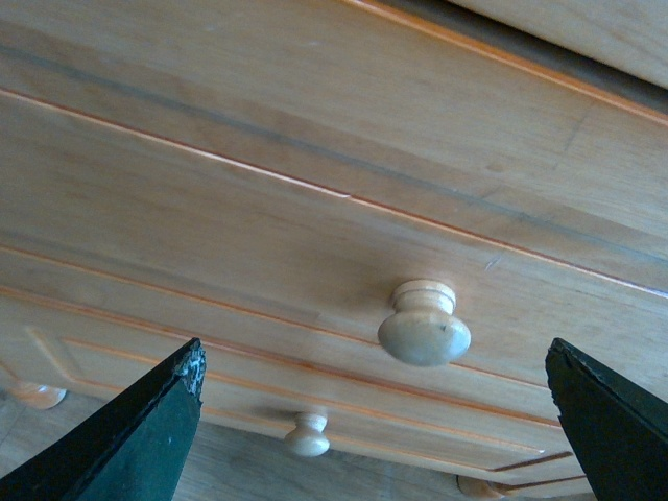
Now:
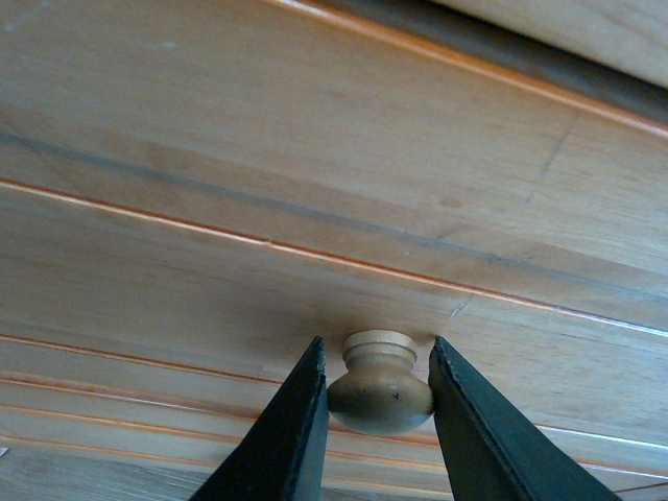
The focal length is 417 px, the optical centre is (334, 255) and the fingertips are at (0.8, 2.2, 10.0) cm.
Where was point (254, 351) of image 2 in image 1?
[315, 297]
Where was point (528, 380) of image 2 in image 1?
[546, 337]
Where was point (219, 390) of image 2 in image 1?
[275, 337]
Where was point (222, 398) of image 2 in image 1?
[276, 344]
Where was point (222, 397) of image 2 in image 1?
[276, 343]
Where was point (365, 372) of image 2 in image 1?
[416, 310]
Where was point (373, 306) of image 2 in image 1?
[422, 257]
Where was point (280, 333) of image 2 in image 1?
[342, 280]
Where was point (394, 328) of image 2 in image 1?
[437, 278]
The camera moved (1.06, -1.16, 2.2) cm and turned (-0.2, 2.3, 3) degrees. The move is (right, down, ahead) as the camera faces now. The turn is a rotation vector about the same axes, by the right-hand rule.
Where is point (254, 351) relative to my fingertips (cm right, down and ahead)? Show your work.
In image 1: (315, 297)
Lens distortion: small
With the camera's turn undone = (315, 297) rotated by (0.2, -2.3, -3) degrees = (300, 297)
Shift in y = 297 - 351 = -54 px
Pixels from centre = 297 - 255 = 42 px
Depth = (focal length * move down - pixels from centre * move ahead) / shift = (417 * (-1.16) - 42 * 2.2) / (-54) = (-483.72 - 92.4) / (-54) = -576.12 / (-54) = 10.7 cm
Right of the camera = (x - centre x) * depth / focal length = (254 - 334) * 10.7 / 417 = -2.1 cm
Down from the camera = (y - centre y) * depth / focal length = (351 - 255) * 10.7 / 417 = 2.5 cm
From the fingertips = (right, down, depth) - fingertips = (-2.1, 2.5, 10.7) - (0.8, 2.2, 10.0) = (-2.9, 0.3, 0.7) cm
Between the fingers? maybe
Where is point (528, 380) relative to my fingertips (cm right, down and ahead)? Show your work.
In image 1: (546, 337)
Lens distortion: small
With the camera's turn undone = (546, 337) rotated by (0.2, -2.3, -3) degrees = (529, 323)
Shift in y = 323 - 380 = -57 px
Pixels from centre = 323 - 255 = 68 px
Depth = (focal length * move down - pixels from centre * move ahead) / shift = (417 * (-1.16) - 68 * 2.2) / (-57) = (-483.72 - 149.6) / (-57) = -633.32 / (-57) = 11.1 cm
Right of the camera = (x - centre x) * depth / focal length = (528 - 334) * 11.1 / 417 = 5.2 cm
Down from the camera = (y - centre y) * depth / focal length = (380 - 255) * 11.1 / 417 = 3.3 cm
From the fingertips = (right, down, depth) - fingertips = (5.2, 3.3, 11.1) - (0.8, 2.2, 10.0) = (4.4, 1.1, 1.1) cm
Between the fingers? maybe
